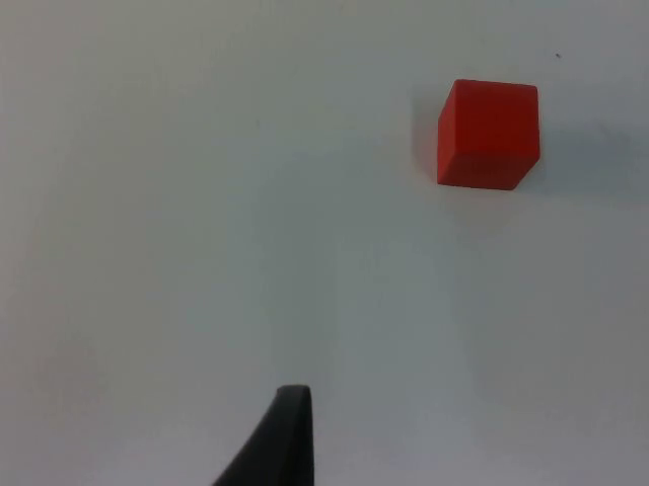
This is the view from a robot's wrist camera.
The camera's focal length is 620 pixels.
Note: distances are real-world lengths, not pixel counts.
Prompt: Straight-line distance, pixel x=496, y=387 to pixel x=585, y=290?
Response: 8.3 cm

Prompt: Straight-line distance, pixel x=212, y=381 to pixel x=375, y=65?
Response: 23.2 cm

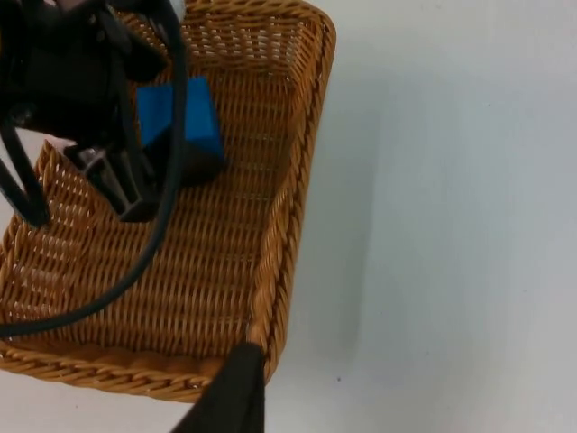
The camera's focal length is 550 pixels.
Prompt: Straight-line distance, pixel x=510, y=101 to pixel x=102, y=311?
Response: 35.8 cm

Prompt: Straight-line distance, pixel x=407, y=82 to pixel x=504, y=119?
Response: 8.4 cm

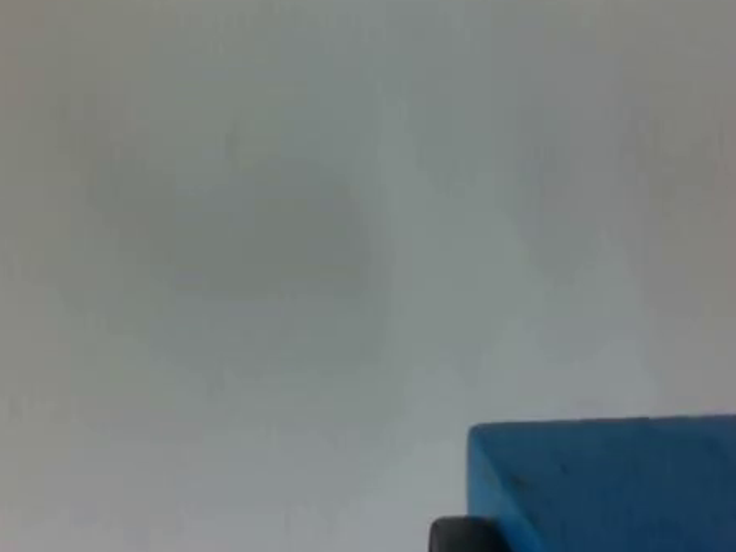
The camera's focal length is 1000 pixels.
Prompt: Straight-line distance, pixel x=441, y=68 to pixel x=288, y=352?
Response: 7.6 cm

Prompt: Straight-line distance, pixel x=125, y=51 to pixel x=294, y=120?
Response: 4.1 cm

